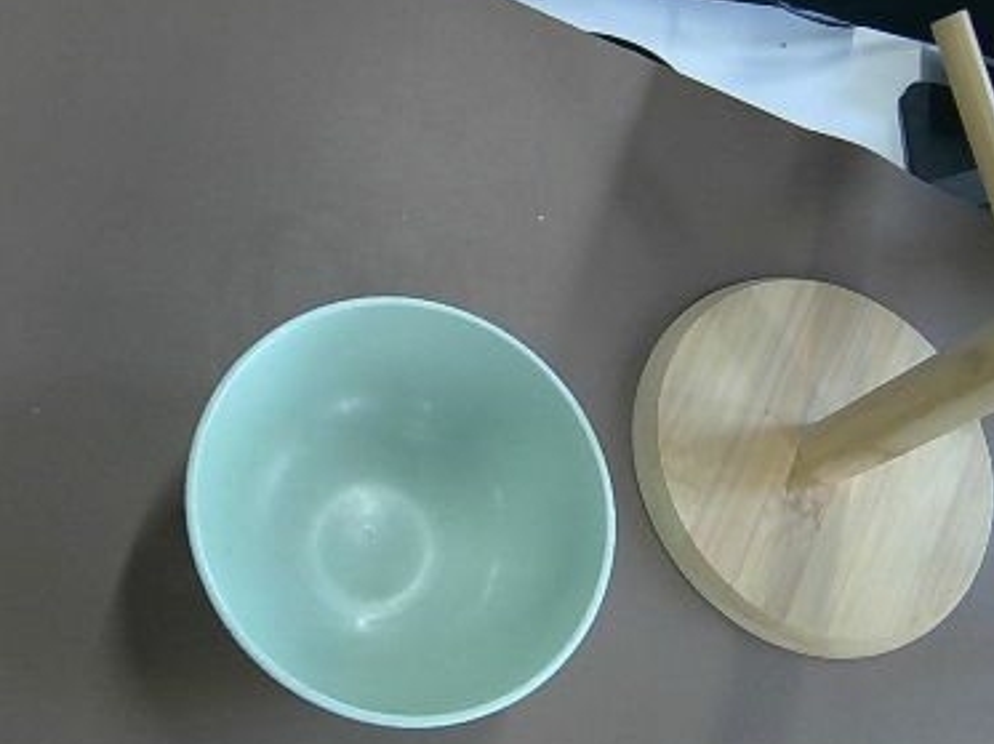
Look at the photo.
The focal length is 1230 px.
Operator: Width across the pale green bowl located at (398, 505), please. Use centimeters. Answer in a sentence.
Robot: The real width of the pale green bowl located at (398, 505) is roughly 13.3 centimeters.
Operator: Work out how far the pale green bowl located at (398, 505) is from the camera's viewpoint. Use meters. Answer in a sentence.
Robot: Seen from the camera, the pale green bowl located at (398, 505) lies at a depth of 0.420 meters.
